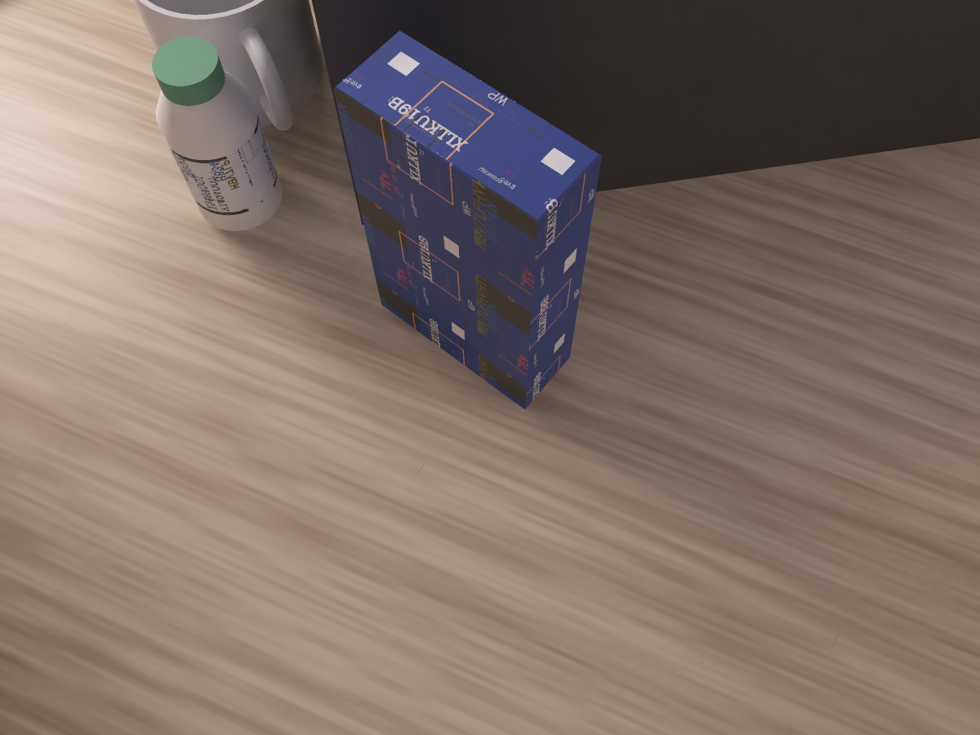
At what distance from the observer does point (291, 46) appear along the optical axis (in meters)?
0.51

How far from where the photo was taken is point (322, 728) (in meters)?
0.40

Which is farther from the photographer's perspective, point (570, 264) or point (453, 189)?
point (570, 264)

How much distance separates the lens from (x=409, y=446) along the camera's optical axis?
1.498 ft

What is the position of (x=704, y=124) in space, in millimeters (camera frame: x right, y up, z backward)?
(110, 125, -484)

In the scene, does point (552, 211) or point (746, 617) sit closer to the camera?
point (552, 211)

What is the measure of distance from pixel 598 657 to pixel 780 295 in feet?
0.69

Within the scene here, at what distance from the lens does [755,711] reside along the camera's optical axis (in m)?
0.40

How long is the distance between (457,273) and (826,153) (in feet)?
0.83

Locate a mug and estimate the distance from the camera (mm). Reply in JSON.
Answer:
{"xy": [248, 42], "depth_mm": 474}

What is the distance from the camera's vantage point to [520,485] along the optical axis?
44.8 cm

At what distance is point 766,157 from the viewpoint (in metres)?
0.52

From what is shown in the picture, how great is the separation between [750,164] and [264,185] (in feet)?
0.87

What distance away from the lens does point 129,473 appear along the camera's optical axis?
0.45 meters

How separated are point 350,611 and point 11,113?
35.9 cm

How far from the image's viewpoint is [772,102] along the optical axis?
0.48m

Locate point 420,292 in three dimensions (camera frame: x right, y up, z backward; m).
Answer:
(-0.032, 0.035, -0.440)

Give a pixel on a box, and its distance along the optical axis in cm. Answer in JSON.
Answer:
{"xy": [469, 213], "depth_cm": 34.7}

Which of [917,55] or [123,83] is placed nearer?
[917,55]
